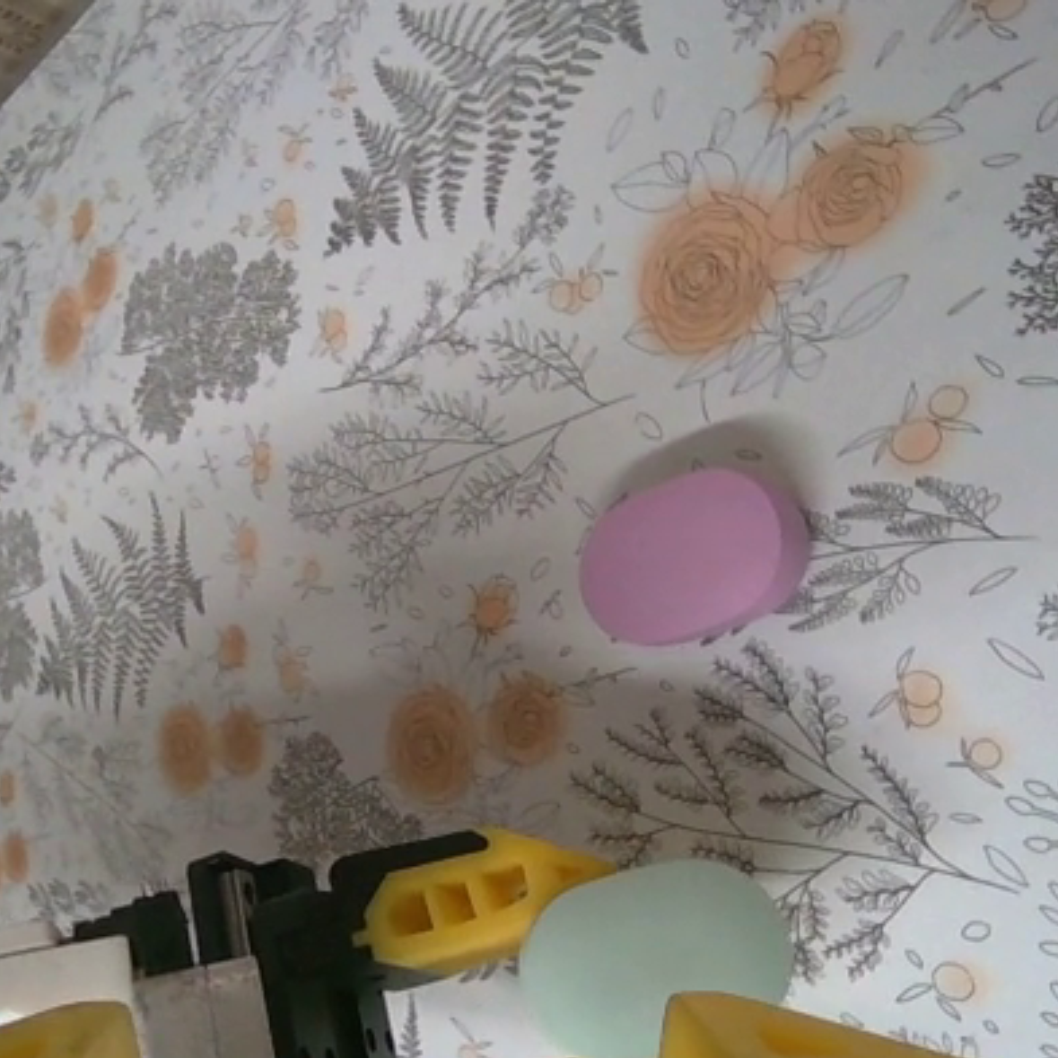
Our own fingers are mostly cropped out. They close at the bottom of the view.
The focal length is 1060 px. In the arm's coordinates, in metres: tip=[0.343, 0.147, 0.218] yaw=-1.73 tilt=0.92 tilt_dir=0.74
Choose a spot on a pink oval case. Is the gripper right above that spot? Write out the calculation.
Pink oval case: at (698, 553)
Spot straight below the gripper: (1036, 840)
Offset right in the image ~ -0.065 m
Offset up in the image ~ 0.071 m
Image right, in the arm's axes = (cos(yaw), sin(yaw)) = (cos(-1.73), sin(-1.73)) = (-0.159, -0.987)
Image up, in the arm's axes = (-sin(yaw), cos(yaw)) = (0.987, -0.159)
Move = offset right * image right + offset up * image up = -0.065 * (-0.159, -0.987) + 0.071 * (0.987, -0.159) = (0.080, 0.053) m
Goal = tip + move = (0.343, 0.147) + (0.080, 0.053) = (0.423, 0.200) m
Distance to move = sqrt(0.080**2 + 0.053**2) = 0.096 m
Lined up (within 0.02 m)? 0.096 >= 0.02, so no
